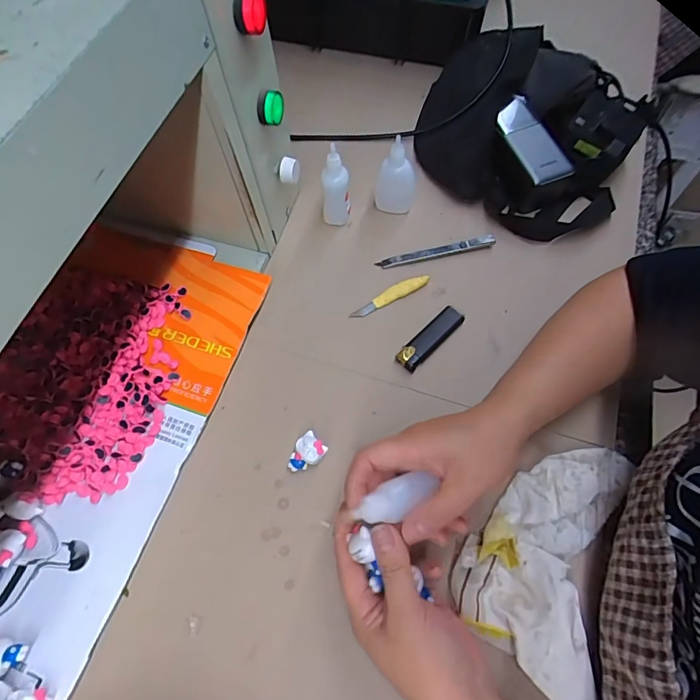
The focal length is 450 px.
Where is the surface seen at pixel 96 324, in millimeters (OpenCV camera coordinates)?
(-251, -25, 447)

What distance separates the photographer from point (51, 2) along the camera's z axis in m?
0.235

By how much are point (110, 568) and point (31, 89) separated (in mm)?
340

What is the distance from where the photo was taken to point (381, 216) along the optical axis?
531 millimetres

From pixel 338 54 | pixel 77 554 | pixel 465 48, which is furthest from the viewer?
pixel 338 54

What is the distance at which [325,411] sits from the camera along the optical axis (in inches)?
16.92

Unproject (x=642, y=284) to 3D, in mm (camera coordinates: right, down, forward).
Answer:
(258, -58, 398)

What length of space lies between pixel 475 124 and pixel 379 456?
0.465 m

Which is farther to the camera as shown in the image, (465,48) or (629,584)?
(465,48)

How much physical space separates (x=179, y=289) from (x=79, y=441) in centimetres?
17.0

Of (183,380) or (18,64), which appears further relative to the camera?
(183,380)

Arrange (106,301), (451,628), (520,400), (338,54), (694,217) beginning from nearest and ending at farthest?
(451,628), (520,400), (106,301), (338,54), (694,217)

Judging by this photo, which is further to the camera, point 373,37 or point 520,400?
point 373,37

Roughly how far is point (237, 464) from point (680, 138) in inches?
56.77

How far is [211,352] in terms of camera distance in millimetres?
442

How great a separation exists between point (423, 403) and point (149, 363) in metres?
0.266

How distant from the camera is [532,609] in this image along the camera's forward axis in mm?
333

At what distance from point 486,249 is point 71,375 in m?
0.443

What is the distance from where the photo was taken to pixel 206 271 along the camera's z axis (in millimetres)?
480

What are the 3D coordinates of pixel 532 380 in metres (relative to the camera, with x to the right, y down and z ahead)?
(0.137, 0.023, 0.339)

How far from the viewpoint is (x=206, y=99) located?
0.327 m

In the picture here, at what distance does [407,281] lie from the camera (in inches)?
18.77

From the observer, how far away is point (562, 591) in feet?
1.120
